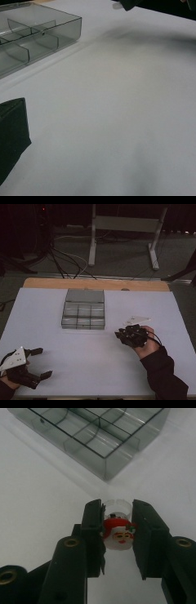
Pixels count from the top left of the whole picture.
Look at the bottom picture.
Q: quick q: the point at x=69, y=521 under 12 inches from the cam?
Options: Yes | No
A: Yes
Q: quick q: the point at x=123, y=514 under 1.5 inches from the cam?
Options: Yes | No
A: No
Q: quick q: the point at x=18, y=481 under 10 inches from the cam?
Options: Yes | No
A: Yes
